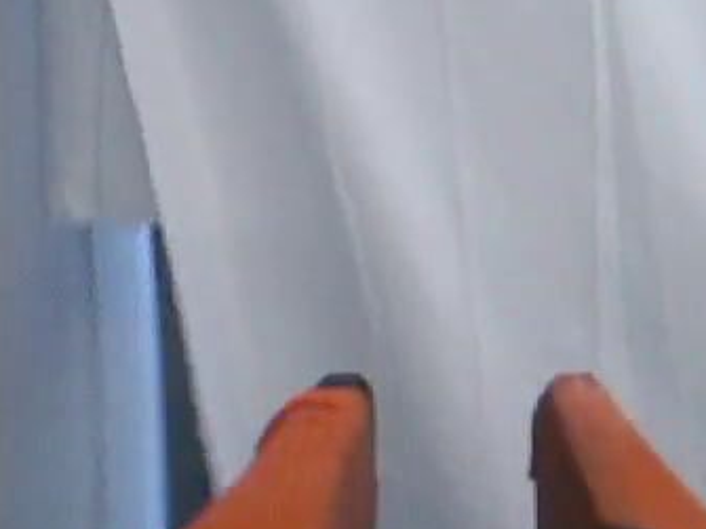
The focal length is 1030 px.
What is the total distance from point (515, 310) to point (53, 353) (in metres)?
0.542

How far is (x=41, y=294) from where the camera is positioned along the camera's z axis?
111.4cm

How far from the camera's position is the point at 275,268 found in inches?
33.66

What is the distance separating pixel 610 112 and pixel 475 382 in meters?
0.234

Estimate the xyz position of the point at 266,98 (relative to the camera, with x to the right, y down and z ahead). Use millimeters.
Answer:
(-70, -135, 840)

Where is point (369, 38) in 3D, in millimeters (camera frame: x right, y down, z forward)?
(13, -180, 819)

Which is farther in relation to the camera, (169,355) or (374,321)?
(169,355)

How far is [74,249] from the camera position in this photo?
3.651 feet

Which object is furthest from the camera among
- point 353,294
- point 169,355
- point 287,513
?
point 169,355

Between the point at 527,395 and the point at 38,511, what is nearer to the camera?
the point at 527,395

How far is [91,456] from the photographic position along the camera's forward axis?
3.771 ft

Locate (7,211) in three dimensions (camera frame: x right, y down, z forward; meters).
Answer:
(-0.338, -0.054, 1.063)

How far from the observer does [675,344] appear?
779mm

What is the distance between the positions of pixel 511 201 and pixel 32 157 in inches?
17.50

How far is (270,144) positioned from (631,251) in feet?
0.984

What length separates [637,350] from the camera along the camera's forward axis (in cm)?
78.6

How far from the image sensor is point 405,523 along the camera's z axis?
0.849 meters

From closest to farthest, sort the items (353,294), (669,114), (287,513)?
(287,513), (669,114), (353,294)

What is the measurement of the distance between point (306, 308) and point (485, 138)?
0.656 ft

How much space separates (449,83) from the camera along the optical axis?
0.811 metres

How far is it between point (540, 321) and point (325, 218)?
0.620ft

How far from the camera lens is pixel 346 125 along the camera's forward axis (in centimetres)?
81.3

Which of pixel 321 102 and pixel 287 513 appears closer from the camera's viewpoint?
pixel 287 513
